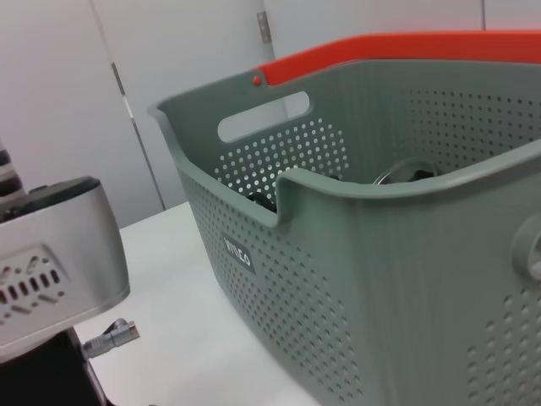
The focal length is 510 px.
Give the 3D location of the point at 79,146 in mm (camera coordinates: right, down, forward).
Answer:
(-292, -88, 767)

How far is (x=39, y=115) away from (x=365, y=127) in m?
0.46

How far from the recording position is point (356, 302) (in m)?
0.24

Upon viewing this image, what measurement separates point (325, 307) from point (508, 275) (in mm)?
93

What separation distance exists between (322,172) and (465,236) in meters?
0.38

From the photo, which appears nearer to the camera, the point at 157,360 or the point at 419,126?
the point at 157,360

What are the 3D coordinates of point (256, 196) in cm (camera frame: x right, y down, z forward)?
(-2.0, -1.0, 54.9)

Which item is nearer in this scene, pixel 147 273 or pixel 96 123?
pixel 147 273

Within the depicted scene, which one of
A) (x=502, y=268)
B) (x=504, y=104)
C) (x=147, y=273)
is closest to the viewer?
(x=502, y=268)

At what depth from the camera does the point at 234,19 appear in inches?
30.48

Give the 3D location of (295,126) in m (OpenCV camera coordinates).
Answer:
(0.022, -0.087, 0.559)

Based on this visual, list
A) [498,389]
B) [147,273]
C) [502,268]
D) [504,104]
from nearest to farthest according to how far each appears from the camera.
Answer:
[502,268] → [498,389] → [504,104] → [147,273]

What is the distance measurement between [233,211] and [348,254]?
12.7 centimetres

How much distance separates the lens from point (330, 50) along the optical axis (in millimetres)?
544

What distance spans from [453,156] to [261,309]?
0.25 meters

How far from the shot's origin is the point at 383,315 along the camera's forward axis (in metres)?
0.23

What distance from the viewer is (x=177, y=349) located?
45.7 cm

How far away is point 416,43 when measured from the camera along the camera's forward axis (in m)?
0.48

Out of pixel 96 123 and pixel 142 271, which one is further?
pixel 96 123

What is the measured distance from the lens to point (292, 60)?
21.06 inches

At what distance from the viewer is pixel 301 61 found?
538 millimetres

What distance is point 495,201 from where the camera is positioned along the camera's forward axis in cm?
20.9

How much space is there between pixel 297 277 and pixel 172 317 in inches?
9.64
